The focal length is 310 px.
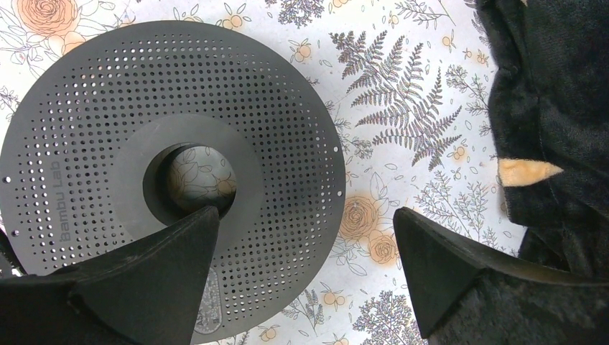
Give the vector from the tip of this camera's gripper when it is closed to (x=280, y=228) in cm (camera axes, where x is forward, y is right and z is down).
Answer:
(5.3, -1.7, 1.6)

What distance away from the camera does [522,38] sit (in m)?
0.280

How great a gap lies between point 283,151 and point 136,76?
97 millimetres

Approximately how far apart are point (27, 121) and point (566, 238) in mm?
425

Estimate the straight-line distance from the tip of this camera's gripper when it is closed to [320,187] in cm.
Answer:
5.9

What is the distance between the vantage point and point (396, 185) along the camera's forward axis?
292mm

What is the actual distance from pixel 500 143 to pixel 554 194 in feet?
0.219

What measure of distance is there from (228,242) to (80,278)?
0.437 feet

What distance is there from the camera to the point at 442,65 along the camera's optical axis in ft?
0.970

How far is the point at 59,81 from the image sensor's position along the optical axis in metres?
0.171

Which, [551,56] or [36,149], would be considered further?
[551,56]

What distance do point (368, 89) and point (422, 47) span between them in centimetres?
6.9

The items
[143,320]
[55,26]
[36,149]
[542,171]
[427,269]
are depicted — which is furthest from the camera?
[542,171]

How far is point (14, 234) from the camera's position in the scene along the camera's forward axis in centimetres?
17.1

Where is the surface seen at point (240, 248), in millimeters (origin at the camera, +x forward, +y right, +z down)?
(198, -42, 46)

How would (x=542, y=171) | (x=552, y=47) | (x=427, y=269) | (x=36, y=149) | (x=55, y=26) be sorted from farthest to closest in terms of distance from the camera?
(x=542, y=171) > (x=552, y=47) > (x=55, y=26) > (x=36, y=149) > (x=427, y=269)

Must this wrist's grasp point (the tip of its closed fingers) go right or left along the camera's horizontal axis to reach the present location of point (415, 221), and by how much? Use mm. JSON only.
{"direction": "right", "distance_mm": 44}

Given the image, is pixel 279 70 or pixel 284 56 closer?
pixel 279 70

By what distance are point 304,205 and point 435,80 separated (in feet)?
0.621

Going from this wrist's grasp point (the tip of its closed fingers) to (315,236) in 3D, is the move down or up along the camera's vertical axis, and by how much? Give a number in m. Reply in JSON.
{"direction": "down", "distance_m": 0.022}

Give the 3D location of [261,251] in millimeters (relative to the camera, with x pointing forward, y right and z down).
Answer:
(201, -30, 48)

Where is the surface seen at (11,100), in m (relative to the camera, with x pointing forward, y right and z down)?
(0.223, -0.215, -0.054)

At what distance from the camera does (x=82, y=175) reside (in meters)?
0.177

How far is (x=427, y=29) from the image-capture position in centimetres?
29.1

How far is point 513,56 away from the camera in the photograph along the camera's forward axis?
0.292 m

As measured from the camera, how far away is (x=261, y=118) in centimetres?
19.7

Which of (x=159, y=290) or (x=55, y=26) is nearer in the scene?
(x=159, y=290)
